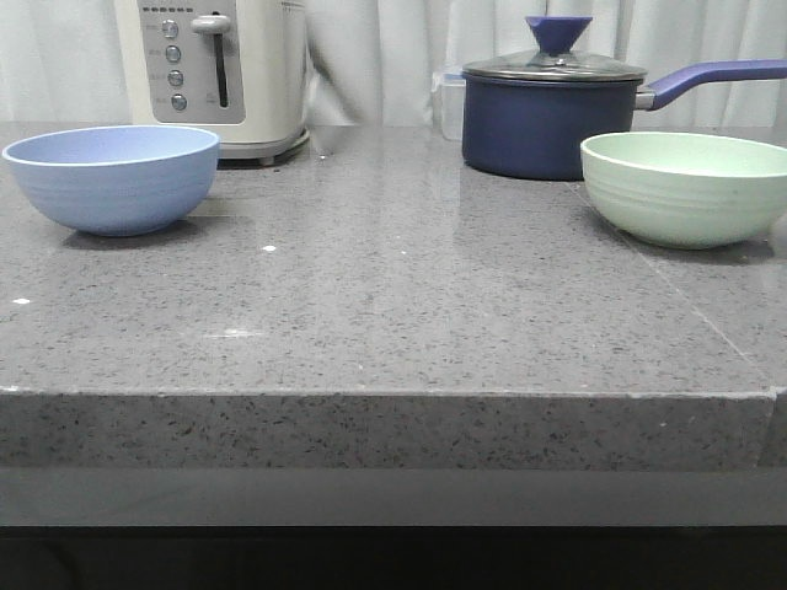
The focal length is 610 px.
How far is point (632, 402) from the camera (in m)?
0.245
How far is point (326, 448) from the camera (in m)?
0.254
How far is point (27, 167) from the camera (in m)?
0.358
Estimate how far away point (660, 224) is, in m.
0.361
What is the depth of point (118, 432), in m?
0.251
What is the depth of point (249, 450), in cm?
25.5
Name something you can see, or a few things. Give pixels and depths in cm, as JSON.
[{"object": "green bowl", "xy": [688, 191], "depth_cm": 34.1}, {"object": "blue bowl", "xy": [96, 180], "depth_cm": 35.6}, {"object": "cream white toaster", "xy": [235, 70], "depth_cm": 54.4}, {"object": "dark blue saucepan", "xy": [533, 116], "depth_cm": 52.5}, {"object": "glass pot lid blue knob", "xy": [558, 35], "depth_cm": 55.3}, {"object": "white curtain", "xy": [369, 62], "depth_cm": 83.8}]
